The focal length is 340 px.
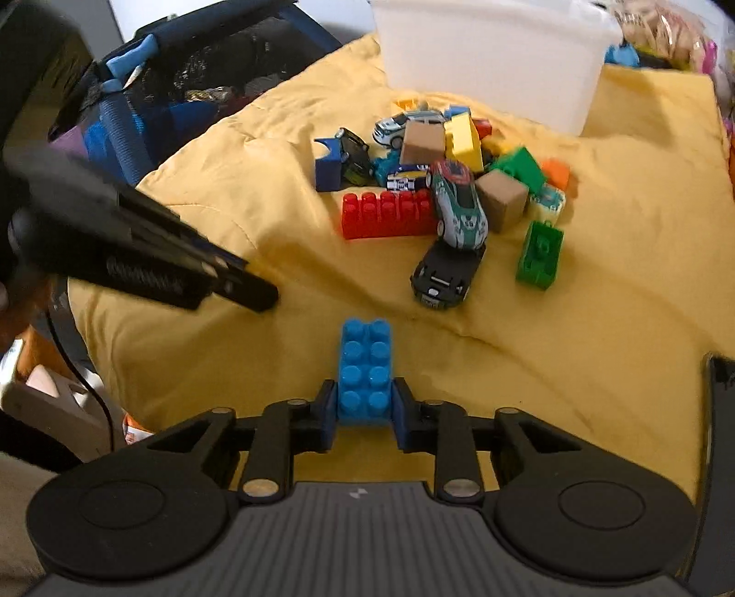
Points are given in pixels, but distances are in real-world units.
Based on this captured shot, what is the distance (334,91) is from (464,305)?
334 mm

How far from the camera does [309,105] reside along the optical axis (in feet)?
1.129

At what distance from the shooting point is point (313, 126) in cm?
30.2

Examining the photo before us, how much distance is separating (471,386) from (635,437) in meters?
0.100

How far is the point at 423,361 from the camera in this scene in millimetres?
168

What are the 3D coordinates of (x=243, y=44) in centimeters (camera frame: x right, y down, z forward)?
(-38.1, -82.7, 77.1)

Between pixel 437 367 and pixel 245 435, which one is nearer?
pixel 245 435

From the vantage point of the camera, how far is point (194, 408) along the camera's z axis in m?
0.166

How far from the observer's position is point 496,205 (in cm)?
19.9

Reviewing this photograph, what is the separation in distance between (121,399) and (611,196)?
392mm

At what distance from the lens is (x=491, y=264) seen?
19.8 centimetres

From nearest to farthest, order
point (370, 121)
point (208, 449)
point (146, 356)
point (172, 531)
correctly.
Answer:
1. point (172, 531)
2. point (208, 449)
3. point (146, 356)
4. point (370, 121)

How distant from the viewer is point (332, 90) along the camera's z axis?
0.360m

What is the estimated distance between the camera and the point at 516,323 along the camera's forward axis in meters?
0.173

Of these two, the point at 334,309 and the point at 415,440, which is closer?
the point at 415,440

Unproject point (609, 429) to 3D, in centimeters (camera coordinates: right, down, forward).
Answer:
(12.5, 6.1, 13.5)

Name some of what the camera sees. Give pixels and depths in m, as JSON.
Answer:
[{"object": "green brick", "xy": [539, 255], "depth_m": 0.180}, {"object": "green-white toy car", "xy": [460, 205], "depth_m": 0.187}, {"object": "white bin", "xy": [496, 55], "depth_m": 0.244}, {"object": "dark blue block", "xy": [327, 164], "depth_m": 0.232}, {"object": "dark bag", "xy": [184, 92], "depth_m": 0.733}, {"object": "light blue brick", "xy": [364, 368], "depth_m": 0.140}]

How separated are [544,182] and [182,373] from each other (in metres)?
0.268
